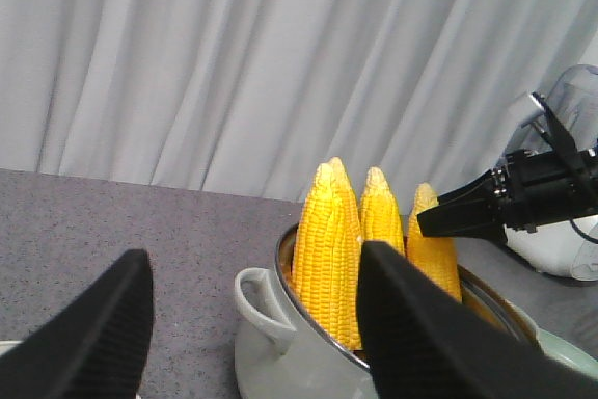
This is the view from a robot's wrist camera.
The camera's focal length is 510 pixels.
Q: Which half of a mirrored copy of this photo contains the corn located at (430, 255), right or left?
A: Left
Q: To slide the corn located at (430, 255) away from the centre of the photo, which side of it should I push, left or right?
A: Left
